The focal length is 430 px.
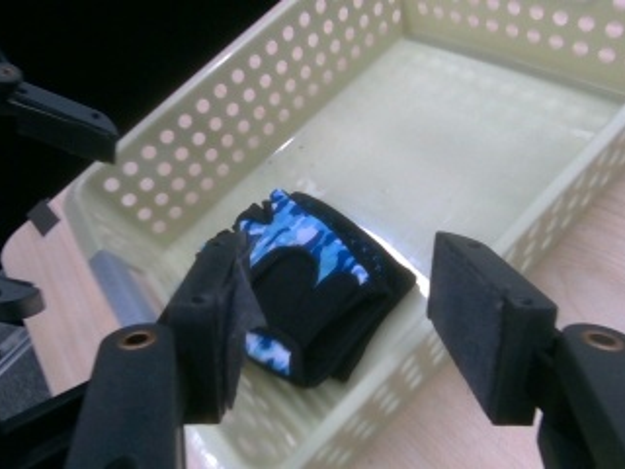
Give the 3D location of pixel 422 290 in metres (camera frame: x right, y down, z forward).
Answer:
(0.060, 0.030, 0.231)

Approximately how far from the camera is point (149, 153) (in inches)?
10.43

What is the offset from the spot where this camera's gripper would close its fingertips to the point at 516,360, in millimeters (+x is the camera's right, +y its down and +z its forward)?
(29, 15, -39)

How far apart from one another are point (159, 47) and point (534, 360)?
36.46 inches

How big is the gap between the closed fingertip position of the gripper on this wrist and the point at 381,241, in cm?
14.7

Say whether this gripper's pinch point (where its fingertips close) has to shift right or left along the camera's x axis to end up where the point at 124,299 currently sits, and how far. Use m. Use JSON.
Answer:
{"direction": "left", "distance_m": 0.090}

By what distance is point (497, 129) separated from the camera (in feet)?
0.880

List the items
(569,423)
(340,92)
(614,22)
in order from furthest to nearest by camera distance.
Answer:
(340,92), (614,22), (569,423)

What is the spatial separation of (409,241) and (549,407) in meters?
0.181

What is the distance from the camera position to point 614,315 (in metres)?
0.195

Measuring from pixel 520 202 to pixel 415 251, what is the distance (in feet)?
0.208

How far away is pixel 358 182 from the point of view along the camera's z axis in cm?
28.3

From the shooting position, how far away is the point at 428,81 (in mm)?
310

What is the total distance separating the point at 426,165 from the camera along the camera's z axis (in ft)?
0.892

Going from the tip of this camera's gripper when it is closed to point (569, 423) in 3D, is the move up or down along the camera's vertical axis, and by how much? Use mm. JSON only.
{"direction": "down", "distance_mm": 23}

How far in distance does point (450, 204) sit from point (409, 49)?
0.150 metres

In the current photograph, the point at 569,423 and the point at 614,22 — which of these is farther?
the point at 614,22

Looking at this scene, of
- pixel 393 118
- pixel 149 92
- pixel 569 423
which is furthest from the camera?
pixel 149 92

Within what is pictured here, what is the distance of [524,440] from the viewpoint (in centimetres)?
18.2

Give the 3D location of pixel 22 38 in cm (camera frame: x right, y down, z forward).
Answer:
(-51.2, -34.7, 73.1)

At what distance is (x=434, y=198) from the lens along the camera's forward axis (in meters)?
0.258

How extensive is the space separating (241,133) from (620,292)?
238 mm

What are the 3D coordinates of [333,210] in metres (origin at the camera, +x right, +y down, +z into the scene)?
(0.013, -0.015, 0.261)

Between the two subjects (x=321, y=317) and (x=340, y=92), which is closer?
(x=321, y=317)

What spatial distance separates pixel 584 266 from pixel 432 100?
0.149 meters

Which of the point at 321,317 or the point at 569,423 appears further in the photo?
the point at 321,317

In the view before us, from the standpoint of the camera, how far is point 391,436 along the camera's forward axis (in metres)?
0.199
